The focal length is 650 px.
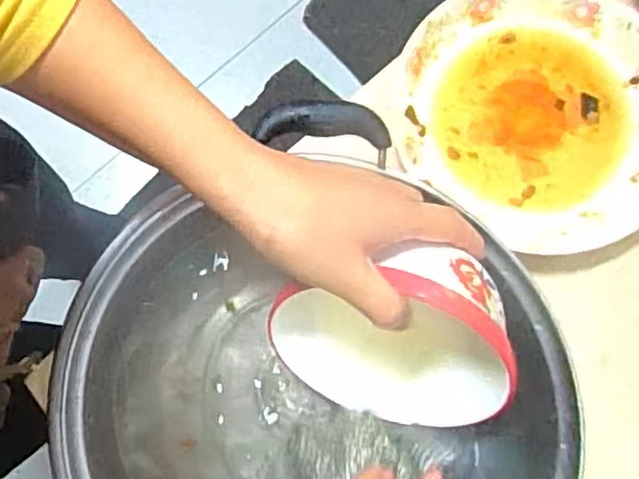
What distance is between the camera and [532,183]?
0.502 meters

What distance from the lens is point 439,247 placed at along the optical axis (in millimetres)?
343

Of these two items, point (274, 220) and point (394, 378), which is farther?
point (394, 378)

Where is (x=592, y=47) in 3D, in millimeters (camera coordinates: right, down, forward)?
(202, -146, 515)

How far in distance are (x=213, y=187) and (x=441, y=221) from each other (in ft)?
0.396

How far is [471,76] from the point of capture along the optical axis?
51.1cm

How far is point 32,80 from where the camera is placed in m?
0.251

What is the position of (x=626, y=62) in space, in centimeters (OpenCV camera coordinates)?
(22.3, -13.2, 51.2)

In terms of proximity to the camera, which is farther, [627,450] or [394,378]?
[627,450]

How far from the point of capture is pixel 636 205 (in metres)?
0.493

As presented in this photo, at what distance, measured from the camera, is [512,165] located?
1.649 ft

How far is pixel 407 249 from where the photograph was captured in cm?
33.5

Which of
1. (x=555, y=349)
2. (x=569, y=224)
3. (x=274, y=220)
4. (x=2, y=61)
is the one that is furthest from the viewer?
(x=569, y=224)

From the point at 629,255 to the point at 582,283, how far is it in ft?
0.136

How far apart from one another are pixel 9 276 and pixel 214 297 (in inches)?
5.22

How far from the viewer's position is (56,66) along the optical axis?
245mm

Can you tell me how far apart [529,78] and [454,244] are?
226 millimetres

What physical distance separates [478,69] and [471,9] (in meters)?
0.046

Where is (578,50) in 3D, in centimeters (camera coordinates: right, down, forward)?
(19.2, -14.4, 51.6)

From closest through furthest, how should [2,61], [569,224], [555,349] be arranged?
[2,61]
[555,349]
[569,224]

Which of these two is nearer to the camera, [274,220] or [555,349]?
[274,220]

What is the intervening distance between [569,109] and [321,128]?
0.224m

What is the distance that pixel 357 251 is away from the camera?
304 millimetres
